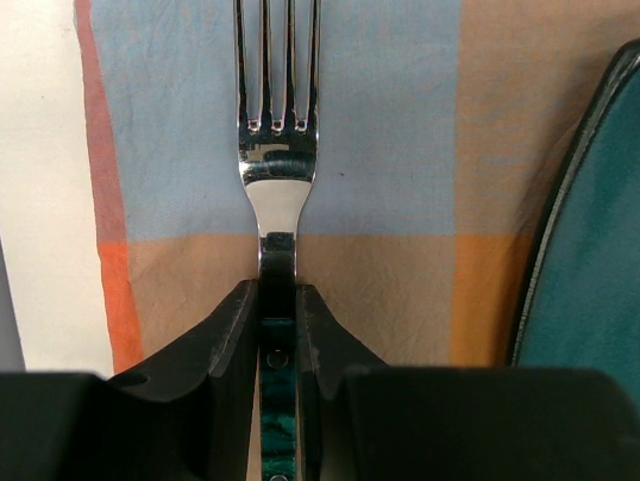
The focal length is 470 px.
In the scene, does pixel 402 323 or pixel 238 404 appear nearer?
pixel 238 404

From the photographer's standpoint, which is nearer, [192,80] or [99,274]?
[192,80]

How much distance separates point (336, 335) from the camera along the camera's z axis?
0.10 meters

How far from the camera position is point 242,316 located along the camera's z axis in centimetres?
11.1

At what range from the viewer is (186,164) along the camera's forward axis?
0.462 feet

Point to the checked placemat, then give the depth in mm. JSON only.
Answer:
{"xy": [396, 126], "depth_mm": 132}

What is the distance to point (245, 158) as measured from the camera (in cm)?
13.3

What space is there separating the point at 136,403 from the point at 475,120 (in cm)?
11.6

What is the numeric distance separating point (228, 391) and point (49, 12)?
13.5 centimetres

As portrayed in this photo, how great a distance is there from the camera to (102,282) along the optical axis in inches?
6.07

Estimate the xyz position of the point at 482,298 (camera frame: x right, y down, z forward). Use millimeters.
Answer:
(48, 17, 141)

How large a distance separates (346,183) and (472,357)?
6.6 cm

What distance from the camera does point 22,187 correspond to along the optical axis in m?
0.16

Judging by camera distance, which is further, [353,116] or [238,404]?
[353,116]

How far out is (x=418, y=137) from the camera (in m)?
0.13

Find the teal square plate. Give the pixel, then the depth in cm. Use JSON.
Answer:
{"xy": [621, 281], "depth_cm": 12.2}

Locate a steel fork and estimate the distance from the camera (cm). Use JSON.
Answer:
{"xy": [275, 162], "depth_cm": 13.3}

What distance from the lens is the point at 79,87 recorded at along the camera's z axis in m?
0.15

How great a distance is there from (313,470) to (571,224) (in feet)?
0.30

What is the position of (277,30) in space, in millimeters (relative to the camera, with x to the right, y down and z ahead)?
(-12, -58, 127)
